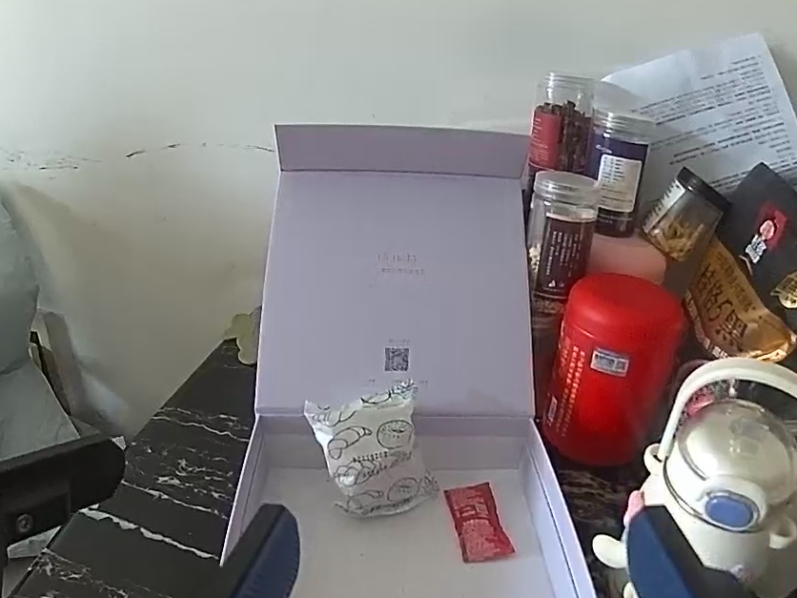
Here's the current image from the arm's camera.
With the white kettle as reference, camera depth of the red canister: farther.
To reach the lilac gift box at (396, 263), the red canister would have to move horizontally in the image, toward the left.
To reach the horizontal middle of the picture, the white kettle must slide left.
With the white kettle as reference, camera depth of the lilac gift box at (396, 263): farther.
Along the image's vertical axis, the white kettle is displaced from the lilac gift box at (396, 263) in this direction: down.
